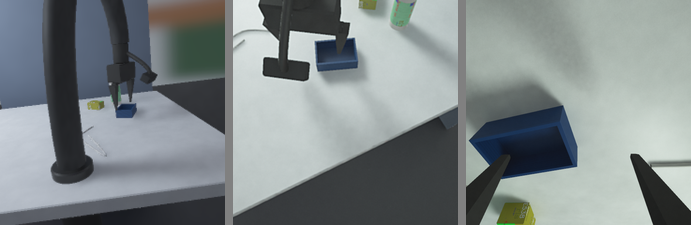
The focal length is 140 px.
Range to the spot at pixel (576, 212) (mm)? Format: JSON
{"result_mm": 268}
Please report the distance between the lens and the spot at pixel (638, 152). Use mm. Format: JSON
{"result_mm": 188}
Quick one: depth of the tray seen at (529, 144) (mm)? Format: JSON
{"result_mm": 178}
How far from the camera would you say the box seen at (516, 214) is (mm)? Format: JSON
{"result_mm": 235}
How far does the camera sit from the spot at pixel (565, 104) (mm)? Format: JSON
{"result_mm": 152}
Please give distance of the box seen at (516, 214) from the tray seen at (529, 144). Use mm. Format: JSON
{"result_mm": 145}
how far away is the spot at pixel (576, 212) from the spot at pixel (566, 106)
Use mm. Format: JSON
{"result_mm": 224}
